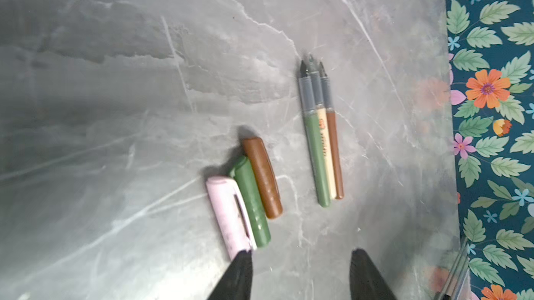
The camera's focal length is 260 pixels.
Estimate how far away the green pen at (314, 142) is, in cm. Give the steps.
True span ≈ 12.2 cm
Edge pixels: (302, 61), (324, 207)
Span in the image = √((324 − 302)² + (207 − 61)²) = 148 px
Depth = focal length × true span ÷ span in the image = 260 × 12.2 ÷ 148 = 21.4 cm
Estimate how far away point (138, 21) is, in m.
0.13
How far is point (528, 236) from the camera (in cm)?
59.3
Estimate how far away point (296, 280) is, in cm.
21.0
